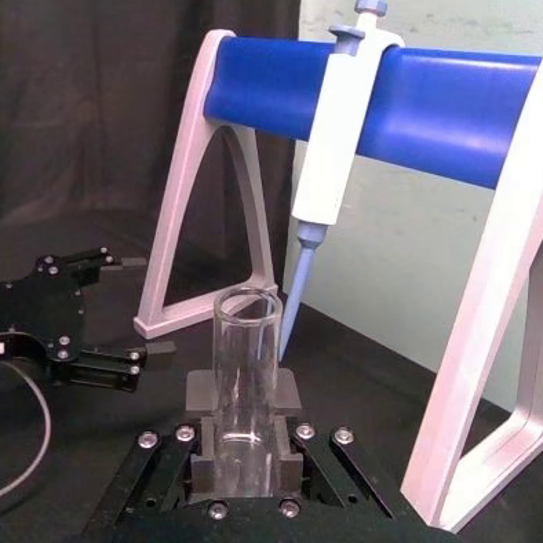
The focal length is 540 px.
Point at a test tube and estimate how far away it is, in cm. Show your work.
Location: (247, 312)
Edge pixels: (217, 392), (274, 392)
Size in the image = 274 - 217 = 57 px
Actual size ≈ 1.5 cm
Distance from the camera = focal length × actual size / size in the image = 540 × 1.5 / 57 = 14.2 cm
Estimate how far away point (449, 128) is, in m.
0.300
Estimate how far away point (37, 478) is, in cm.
35.5
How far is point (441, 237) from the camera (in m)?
0.771
